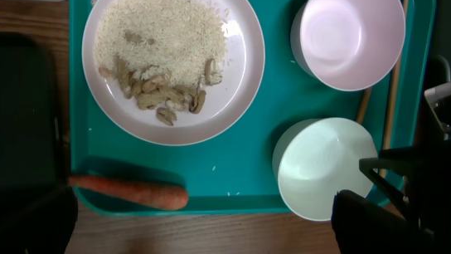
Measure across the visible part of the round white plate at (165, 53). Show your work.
True size ≈ 18.5 cm
Edge pixels: (82, 53), (264, 53)
Size in the image = 264 - 82 = 182 px
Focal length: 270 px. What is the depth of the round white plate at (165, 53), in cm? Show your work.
Depth = focal length · true size / size in the image = 270 · 18.5 / 182 = 27.4 cm
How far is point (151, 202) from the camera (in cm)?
28.7
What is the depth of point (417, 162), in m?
0.24
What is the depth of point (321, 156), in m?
0.33
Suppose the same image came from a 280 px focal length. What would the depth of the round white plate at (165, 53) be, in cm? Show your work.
Depth = focal length · true size / size in the image = 280 · 18.5 / 182 = 28.5 cm
